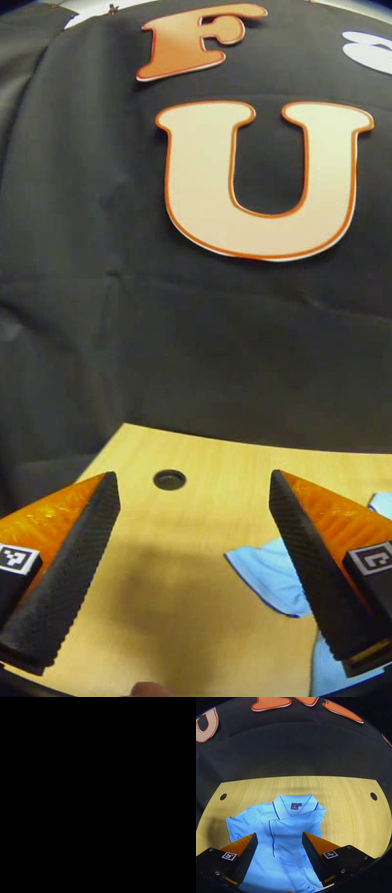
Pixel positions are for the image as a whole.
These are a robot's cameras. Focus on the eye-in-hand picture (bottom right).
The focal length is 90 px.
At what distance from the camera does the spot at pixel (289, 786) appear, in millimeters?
418
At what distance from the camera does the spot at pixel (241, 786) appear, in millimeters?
446
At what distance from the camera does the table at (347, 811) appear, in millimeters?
304
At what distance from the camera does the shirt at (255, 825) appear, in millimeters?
288
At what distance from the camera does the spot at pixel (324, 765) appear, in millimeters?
369
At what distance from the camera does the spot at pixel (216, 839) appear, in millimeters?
226
